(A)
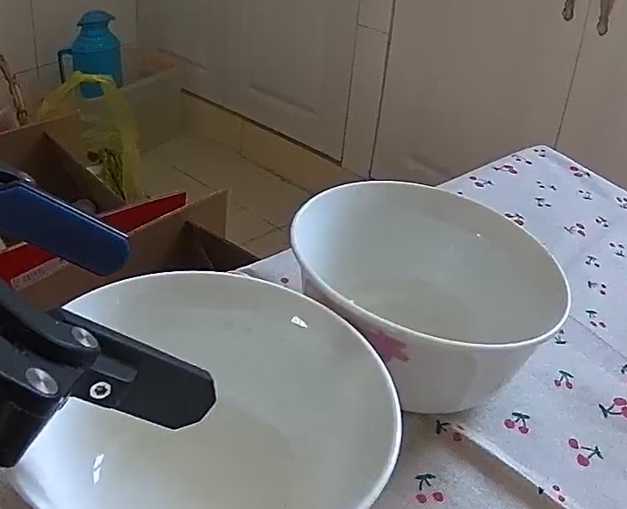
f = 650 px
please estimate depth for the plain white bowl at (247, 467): 20.7 centimetres
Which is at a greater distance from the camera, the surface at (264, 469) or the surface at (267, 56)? The surface at (267, 56)
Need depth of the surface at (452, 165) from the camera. 123.9 centimetres
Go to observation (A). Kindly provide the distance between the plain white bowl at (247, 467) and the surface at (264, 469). 0.6 centimetres
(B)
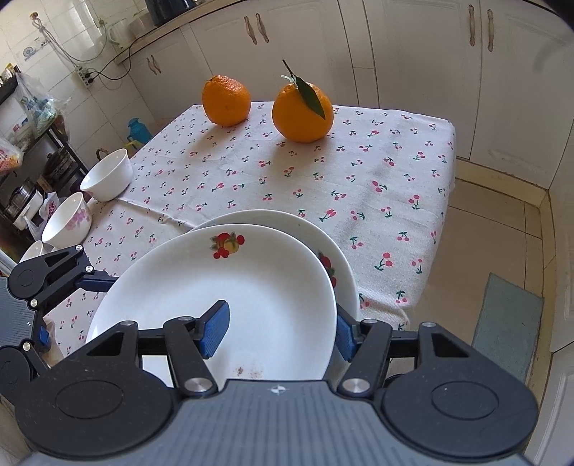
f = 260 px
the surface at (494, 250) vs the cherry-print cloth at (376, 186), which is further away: The surface at (494, 250)
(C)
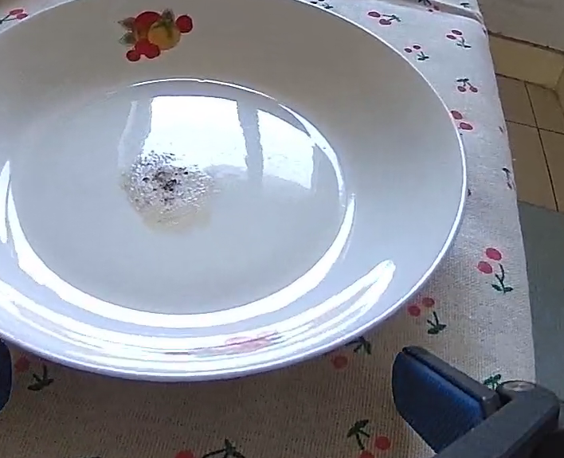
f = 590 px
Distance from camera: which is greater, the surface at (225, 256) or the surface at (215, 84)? The surface at (215, 84)
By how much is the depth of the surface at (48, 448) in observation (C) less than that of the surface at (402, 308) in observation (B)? 4.4 centimetres
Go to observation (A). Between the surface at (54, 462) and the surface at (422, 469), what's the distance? 13.0 centimetres
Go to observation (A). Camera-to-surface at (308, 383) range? 20.4 centimetres
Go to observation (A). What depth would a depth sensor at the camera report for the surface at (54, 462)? 16.6 centimetres
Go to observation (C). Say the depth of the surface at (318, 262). 18.0 centimetres
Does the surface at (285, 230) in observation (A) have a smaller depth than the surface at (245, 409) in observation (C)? No
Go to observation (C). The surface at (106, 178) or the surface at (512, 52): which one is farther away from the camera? The surface at (512, 52)
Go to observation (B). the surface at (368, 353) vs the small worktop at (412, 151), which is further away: The small worktop at (412, 151)
